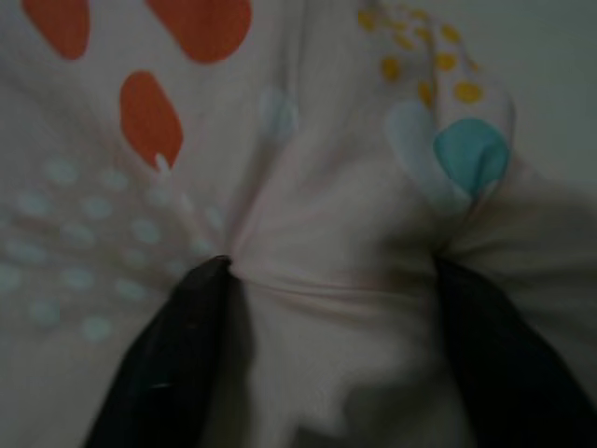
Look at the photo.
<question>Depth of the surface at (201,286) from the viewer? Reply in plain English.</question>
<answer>The depth at the surface at (201,286) is 0.090 m.</answer>
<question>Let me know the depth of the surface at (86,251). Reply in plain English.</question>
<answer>Measured from the camera, the surface at (86,251) is 0.097 m away.</answer>
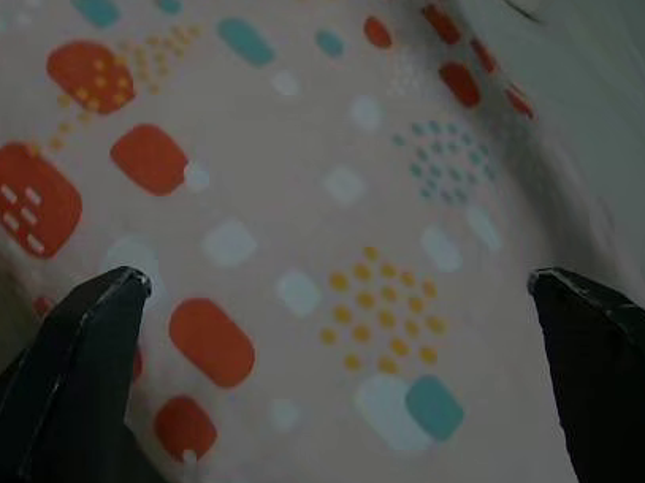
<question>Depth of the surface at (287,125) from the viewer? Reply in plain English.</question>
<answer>The depth at the surface at (287,125) is 0.291 m.</answer>
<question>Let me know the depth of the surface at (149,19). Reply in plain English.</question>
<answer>Measured from the camera, the surface at (149,19) is 0.278 m away.</answer>
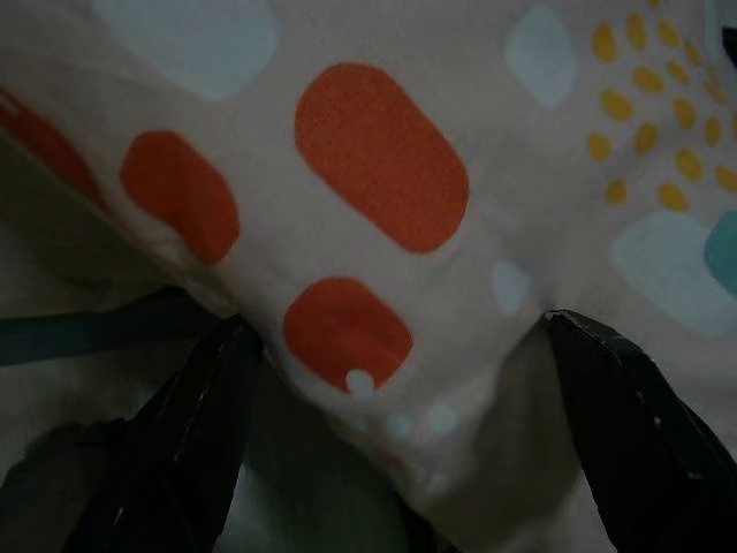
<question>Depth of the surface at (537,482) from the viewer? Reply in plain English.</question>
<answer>The depth at the surface at (537,482) is 0.115 m.</answer>
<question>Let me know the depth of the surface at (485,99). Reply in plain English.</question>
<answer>Measured from the camera, the surface at (485,99) is 0.094 m away.</answer>
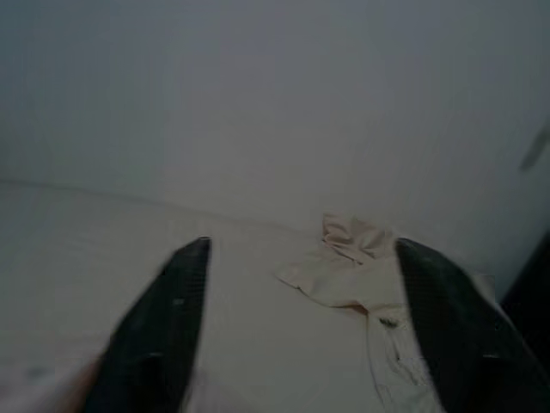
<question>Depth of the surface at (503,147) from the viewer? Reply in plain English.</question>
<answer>The depth at the surface at (503,147) is 0.855 m.</answer>
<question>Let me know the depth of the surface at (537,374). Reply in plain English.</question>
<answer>Measured from the camera, the surface at (537,374) is 0.064 m away.</answer>
